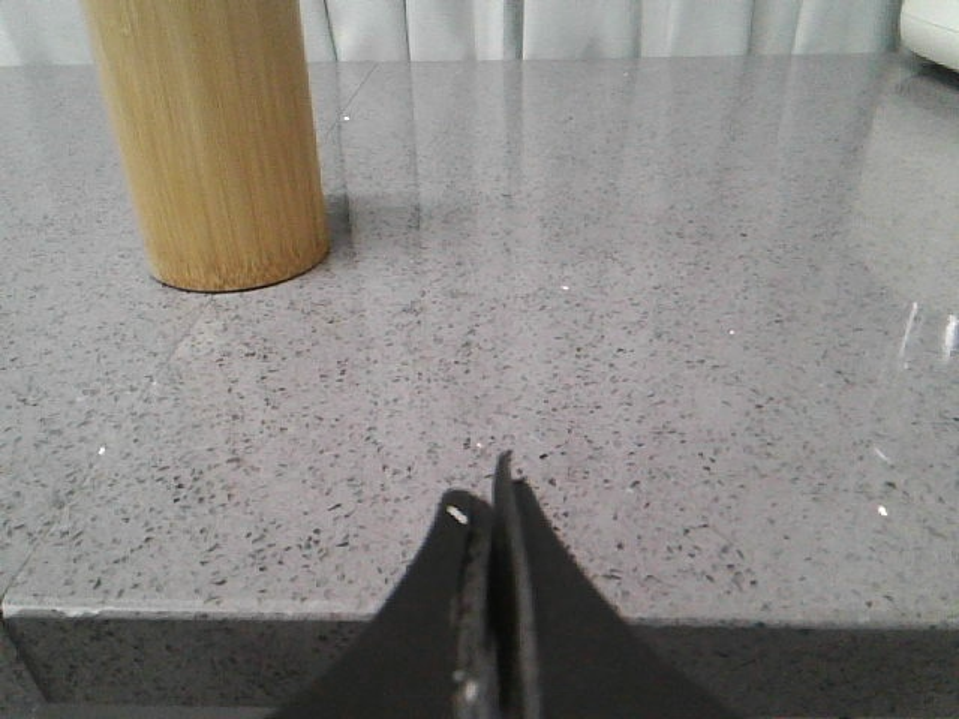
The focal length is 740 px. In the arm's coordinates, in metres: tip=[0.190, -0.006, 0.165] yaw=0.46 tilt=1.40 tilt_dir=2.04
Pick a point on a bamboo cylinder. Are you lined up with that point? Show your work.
Bamboo cylinder: pixel (212, 135)
Where the gripper would land if lowered vertically: below the image
Offset right in the image ≈ -0.101 m
Offset up in the image ≈ 0.196 m
Image right, in the arm's axes = (cos(yaw), sin(yaw)) = (cos(0.46), sin(0.46)) = (0.896, 0.444)
Image up, in the arm's axes = (-sin(yaw), cos(yaw)) = (-0.444, 0.896)
Move = offset right × image right + offset up × image up = -0.101 × (0.896, 0.444) + 0.196 × (-0.444, 0.896) = (-0.178, 0.131) m
Goal = tip + move = (0.190, -0.006) + (-0.178, 0.131) = (0.012, 0.125) m
Distance to move = √((-0.178)² + 0.131²) = 0.221 m
Lined up (within 0.02 m)? 0.221 ≥ 0.02, so no
